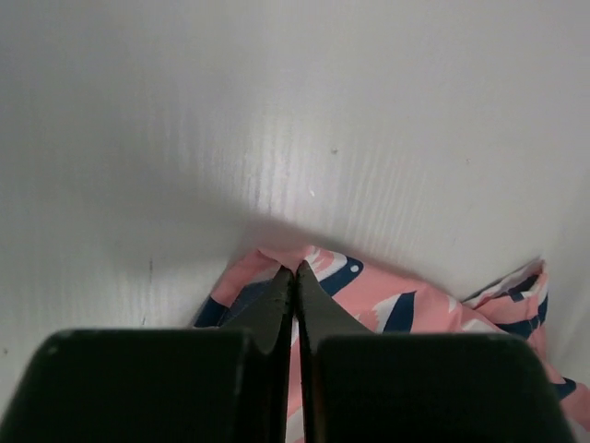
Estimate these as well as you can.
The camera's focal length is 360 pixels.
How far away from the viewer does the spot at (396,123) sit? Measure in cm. 14.9 cm.
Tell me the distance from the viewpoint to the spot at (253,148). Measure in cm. 12.8 cm.
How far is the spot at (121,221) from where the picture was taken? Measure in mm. 118 mm.
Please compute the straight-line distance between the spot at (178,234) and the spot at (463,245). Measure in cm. 15.4 cm.
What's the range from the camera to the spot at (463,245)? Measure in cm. 20.0 cm.
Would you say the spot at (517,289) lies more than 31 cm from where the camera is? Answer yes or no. No.
